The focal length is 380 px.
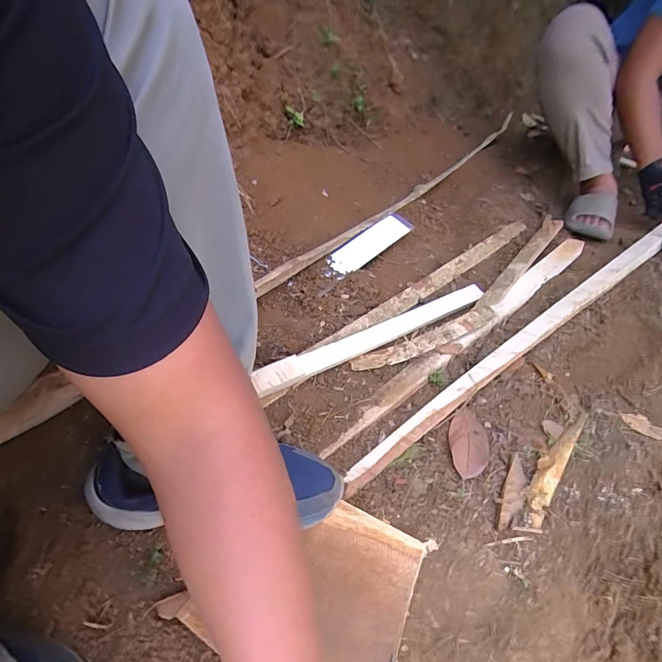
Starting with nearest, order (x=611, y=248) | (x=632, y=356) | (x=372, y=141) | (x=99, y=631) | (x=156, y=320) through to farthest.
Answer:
(x=156, y=320) → (x=99, y=631) → (x=632, y=356) → (x=611, y=248) → (x=372, y=141)

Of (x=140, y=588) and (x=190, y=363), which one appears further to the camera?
(x=140, y=588)

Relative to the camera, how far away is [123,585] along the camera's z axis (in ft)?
1.360

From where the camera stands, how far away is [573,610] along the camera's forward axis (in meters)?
0.437

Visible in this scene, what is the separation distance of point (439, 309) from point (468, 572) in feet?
1.525

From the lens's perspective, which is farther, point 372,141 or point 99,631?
point 372,141

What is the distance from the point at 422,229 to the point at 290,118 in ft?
1.444

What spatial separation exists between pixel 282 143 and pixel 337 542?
2.992ft

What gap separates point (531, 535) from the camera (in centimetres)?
48.3

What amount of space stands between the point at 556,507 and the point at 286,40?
3.782ft

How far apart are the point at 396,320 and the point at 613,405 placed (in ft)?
1.270

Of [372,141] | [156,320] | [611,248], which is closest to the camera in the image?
[156,320]

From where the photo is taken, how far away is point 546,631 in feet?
1.364

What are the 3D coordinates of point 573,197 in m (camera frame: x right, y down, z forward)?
(0.715, -0.394, 1.116)

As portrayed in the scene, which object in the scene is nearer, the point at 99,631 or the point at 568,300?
the point at 99,631

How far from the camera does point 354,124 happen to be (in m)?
1.145

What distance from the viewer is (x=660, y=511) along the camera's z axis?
1.685 ft

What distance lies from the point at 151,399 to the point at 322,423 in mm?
413

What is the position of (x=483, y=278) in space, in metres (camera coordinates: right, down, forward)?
(0.356, -0.124, 0.885)

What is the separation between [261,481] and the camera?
23.3cm

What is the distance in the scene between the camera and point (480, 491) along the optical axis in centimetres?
52.5

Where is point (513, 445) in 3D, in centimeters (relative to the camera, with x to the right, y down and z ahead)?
(28.0, 17.5, 58.0)

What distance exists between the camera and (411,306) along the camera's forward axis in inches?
30.80
